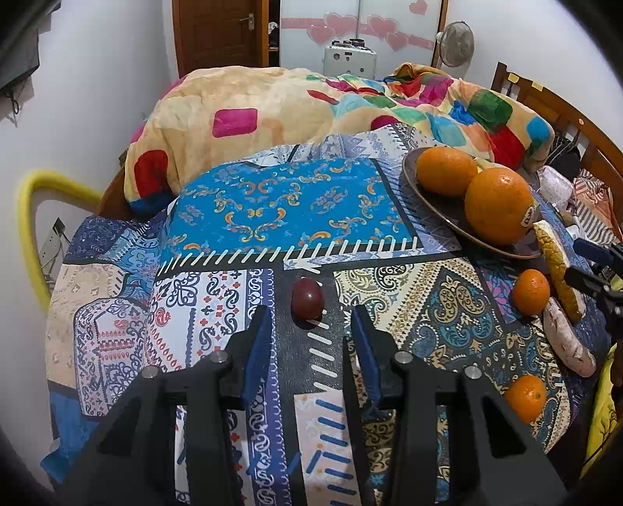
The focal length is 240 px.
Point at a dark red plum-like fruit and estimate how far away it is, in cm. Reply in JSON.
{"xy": [308, 300], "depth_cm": 13.5}
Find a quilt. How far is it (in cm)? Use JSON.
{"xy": [272, 112], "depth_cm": 42.1}
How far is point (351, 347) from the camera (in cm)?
12.9
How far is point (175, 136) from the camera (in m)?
0.419
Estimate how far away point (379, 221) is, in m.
0.198
